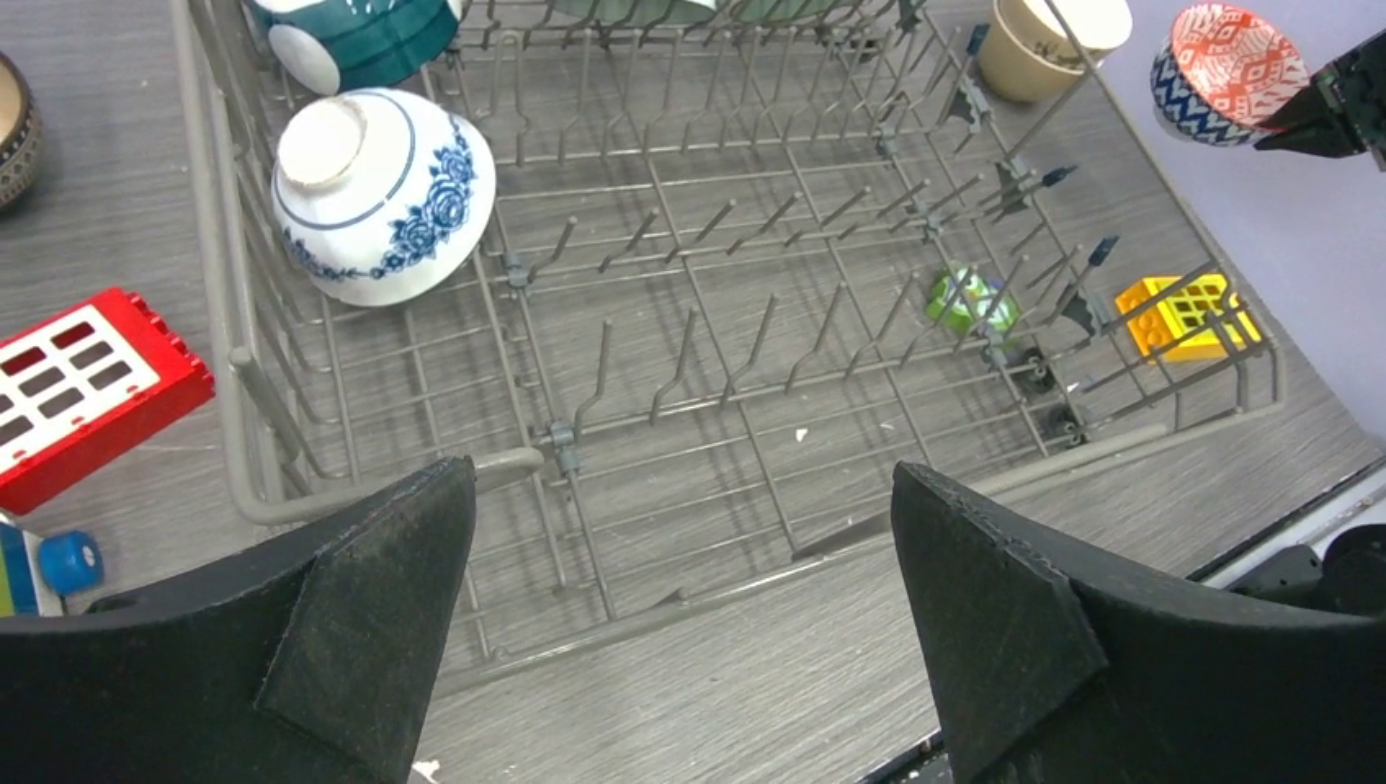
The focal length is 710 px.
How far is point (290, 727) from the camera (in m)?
0.081
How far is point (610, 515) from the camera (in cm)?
40.6
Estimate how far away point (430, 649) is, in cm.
12.4
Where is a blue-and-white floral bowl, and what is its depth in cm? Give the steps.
Position in the image: (380, 196)
Endpoints: (272, 209), (495, 184)
Apparent size = sqrt((495 - 272)^2 + (209 - 184)^2) = 224 px
Physical size: about 10.5 cm
Distance = focal length * physical size / apparent size = 710 * 10.5 / 224 = 33.3 cm
